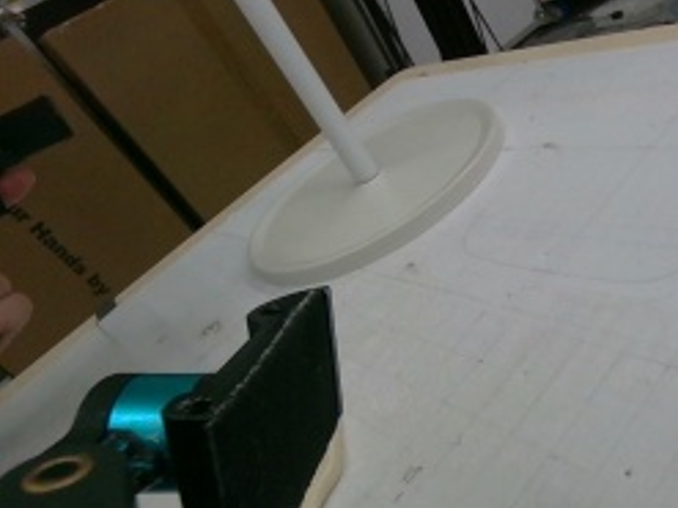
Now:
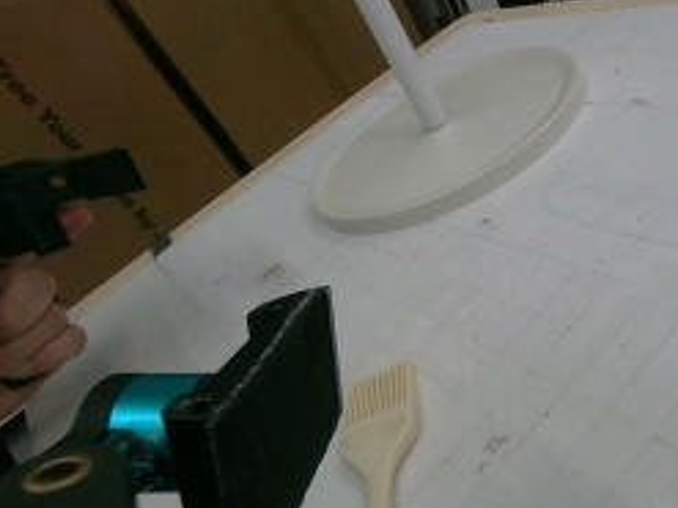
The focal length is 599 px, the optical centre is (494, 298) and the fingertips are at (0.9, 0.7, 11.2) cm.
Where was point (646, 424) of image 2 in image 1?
[544, 443]
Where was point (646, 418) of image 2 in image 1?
[545, 438]
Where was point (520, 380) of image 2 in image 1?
[435, 412]
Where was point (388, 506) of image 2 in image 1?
out of view
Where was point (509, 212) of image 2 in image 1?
[431, 256]
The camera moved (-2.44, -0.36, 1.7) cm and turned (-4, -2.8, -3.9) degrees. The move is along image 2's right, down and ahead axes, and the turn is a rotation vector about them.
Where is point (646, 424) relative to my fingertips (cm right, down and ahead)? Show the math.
In image 1: (544, 443)
Lens distortion: small
Without the rotation = (544, 443) rotated by (4, 2.8, 3.9) degrees = (564, 404)
Disparity in x = 564 - 646 = -82 px
Pixels from centre = 564 - 494 = 70 px
Depth = (focal length × move right - pixels from centre × move ahead) / disparity = (599 × (-2.44) - 70 × 1.7) / (-82) = (-1461.56 - 119) / (-82) = -1580.56 / (-82) = 19.3 cm
Right of the camera = (x - centre x) × depth / focal length = (646 - 494) × 19.3 / 599 = 4.9 cm
Down from the camera = (y - centre y) × depth / focal length = (424 - 298) × 19.3 / 599 = 4.1 cm
Offset = (right, down, depth) - fingertips = (4.9, 4.1, 19.3) - (0.9, 0.7, 11.2) = (4.0, 3.4, 8.1) cm
Is that point where the fingertips would close? no
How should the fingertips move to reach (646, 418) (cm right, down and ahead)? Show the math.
In image 1: (545, 438)
Lens distortion: small
Without the rotation = (545, 438) rotated by (4, 2.8, 3.9) degrees = (566, 399)
Disparity in x = 566 - 646 = -80 px
Pixels from centre = 566 - 494 = 72 px
Depth = (focal length × move right - pixels from centre × move ahead) / disparity = (599 × (-2.44) - 72 × 1.7) / (-80) = (-1461.56 - 122.4) / (-80) = -1583.96 / (-80) = 19.8 cm
Right of the camera = (x - centre x) × depth / focal length = (646 - 494) × 19.8 / 599 = 5.0 cm
Down from the camera = (y - centre y) × depth / focal length = (418 - 298) × 19.8 / 599 = 4.0 cm
Offset = (right, down, depth) - fingertips = (5.0, 4.0, 19.8) - (0.9, 0.7, 11.2) = (4.1, 3.3, 8.6) cm
Is that point where the fingertips would close? no
